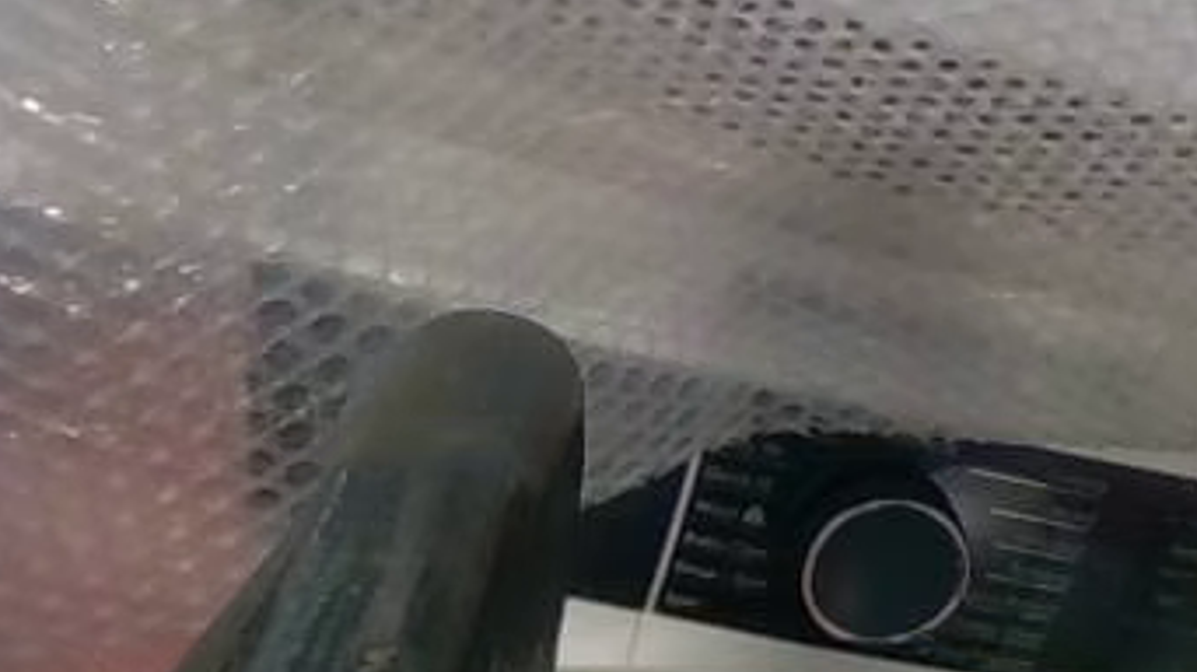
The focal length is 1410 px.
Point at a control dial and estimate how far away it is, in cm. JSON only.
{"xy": [887, 565], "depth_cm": 40.8}
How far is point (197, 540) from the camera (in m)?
0.311
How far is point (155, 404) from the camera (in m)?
0.291
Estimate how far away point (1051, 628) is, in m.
0.444
